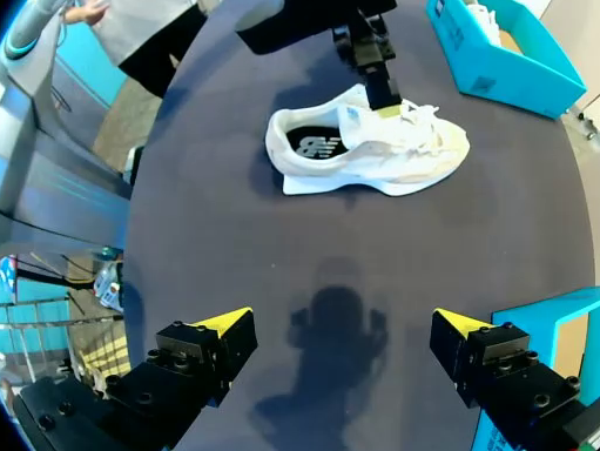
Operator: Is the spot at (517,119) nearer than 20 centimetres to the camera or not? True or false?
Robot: false
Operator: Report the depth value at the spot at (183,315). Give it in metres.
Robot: 0.351 metres
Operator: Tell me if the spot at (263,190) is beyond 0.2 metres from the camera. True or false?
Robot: true
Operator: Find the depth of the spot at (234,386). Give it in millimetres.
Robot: 316 millimetres
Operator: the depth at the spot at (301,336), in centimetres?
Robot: 31.8 centimetres
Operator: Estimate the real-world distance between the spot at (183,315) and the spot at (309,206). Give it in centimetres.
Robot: 26.7 centimetres
